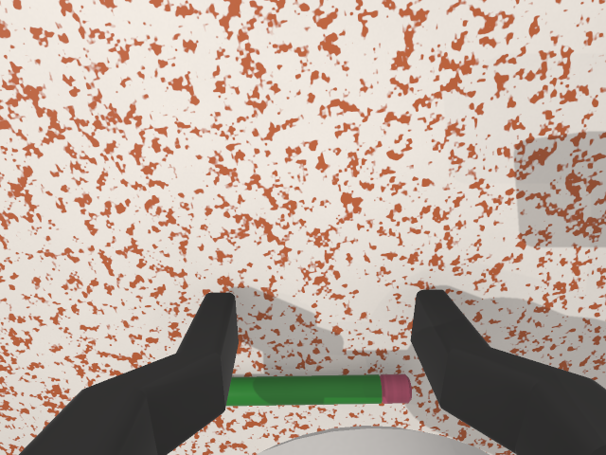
### please estimate depth for the spot at x=543, y=156
It's about 111 millimeters away.

### Which has more distance from the camera: the spot at x=44, y=42 or the pen located at x=319, y=390?
The pen located at x=319, y=390, it's more distant.

### Which sits closer to the camera, the spot at x=395, y=56 or the spot at x=386, y=312, in this frame?
The spot at x=395, y=56.

